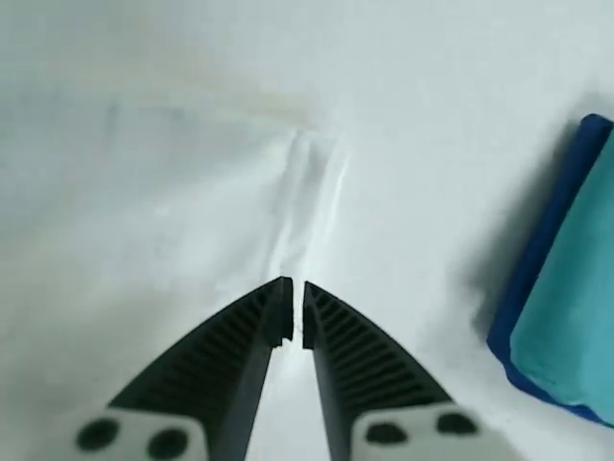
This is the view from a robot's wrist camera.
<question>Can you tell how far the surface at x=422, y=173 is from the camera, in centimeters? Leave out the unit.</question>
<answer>21.7</answer>
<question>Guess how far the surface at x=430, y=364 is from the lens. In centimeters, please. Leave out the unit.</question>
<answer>23.5</answer>
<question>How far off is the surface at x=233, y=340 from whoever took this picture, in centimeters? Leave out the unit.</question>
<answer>10.3</answer>
